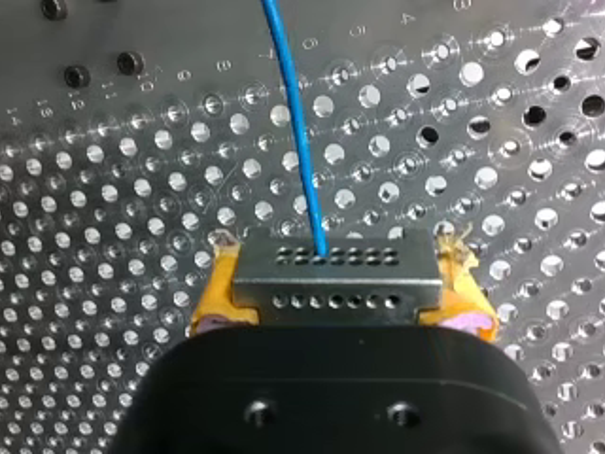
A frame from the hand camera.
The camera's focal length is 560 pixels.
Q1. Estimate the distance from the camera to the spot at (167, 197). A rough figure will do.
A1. About 28 cm.

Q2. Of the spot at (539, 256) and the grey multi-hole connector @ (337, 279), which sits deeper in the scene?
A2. The spot at (539, 256).

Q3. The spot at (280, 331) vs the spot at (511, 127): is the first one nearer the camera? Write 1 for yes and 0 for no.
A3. 1

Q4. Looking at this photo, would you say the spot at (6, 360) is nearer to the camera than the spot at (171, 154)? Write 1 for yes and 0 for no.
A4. 0

